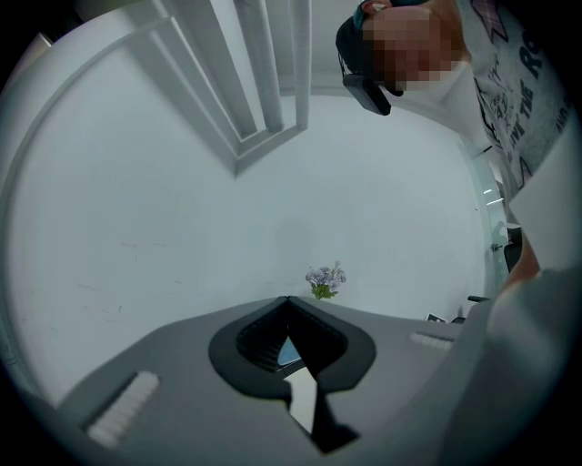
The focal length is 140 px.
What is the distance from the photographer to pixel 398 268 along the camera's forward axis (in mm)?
737

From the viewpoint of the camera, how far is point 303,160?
2.924 feet

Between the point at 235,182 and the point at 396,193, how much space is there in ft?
3.755

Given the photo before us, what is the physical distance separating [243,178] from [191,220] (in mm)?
514

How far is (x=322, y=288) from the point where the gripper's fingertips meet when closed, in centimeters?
50.8

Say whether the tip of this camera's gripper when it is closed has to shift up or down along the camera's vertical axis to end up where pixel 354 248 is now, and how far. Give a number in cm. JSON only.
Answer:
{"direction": "down", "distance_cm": 5.2}

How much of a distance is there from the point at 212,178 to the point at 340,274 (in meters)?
0.813

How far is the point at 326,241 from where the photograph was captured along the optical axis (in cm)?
80.2

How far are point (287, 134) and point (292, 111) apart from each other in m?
0.300

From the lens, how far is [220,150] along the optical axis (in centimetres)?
71.4

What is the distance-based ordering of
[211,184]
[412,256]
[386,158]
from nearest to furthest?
1. [211,184]
2. [412,256]
3. [386,158]

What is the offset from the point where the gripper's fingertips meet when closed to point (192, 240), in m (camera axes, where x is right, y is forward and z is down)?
(-0.441, 0.421, -0.013)

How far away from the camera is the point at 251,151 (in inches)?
37.01

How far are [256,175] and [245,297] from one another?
0.817 meters

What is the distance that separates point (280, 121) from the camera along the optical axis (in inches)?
34.53

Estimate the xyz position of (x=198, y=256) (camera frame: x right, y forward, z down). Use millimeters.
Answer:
(-428, 568, 116)

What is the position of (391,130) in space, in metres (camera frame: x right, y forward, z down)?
(0.891, 0.880, -0.891)

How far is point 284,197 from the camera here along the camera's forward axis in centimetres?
86.2

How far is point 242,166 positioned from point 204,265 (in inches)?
28.78

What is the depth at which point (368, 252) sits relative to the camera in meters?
0.771

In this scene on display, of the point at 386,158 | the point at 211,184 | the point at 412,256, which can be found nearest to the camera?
the point at 211,184

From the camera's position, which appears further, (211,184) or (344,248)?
(344,248)

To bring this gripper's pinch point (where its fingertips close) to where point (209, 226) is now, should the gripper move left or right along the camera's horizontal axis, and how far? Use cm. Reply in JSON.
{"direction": "left", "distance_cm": 43.2}

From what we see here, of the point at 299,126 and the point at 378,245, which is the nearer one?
the point at 378,245

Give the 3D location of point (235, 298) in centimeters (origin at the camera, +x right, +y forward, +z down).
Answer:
(-35.4, 79.3, 43.3)

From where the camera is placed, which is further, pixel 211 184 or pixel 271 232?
pixel 271 232

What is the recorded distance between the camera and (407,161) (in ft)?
2.721
